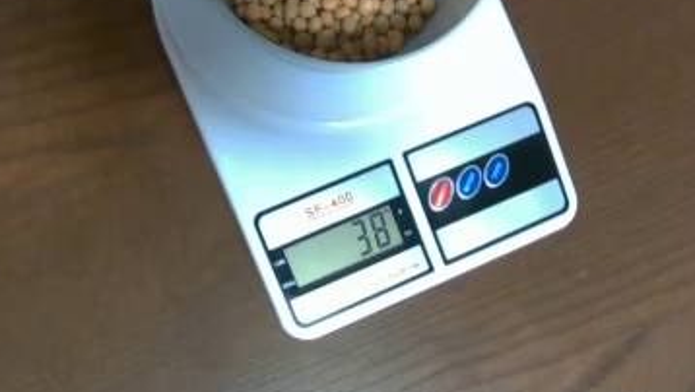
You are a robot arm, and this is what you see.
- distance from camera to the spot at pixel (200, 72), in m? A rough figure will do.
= 0.26
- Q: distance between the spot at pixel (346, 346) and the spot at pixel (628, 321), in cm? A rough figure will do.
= 14
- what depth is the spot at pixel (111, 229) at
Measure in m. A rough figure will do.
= 0.29
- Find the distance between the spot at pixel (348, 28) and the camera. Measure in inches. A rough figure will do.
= 10
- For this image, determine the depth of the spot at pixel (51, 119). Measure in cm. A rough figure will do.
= 29
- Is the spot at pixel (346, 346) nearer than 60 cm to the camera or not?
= Yes
